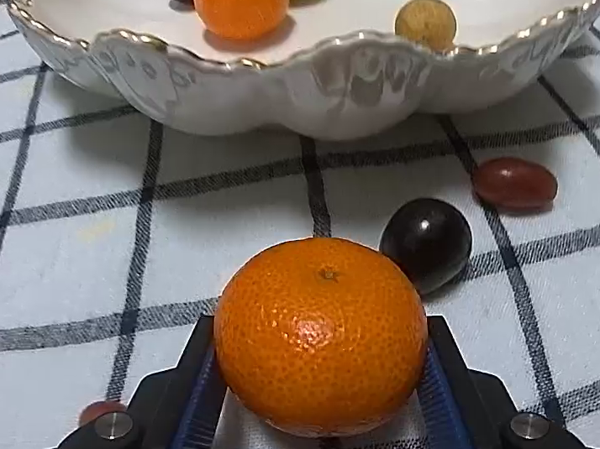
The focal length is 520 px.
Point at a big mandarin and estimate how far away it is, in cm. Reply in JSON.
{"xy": [318, 325], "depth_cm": 9.6}
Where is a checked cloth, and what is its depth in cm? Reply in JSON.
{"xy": [6, 246], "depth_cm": 16.5}
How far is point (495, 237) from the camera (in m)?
0.16
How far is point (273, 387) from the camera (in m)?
0.09
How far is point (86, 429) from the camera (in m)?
0.07
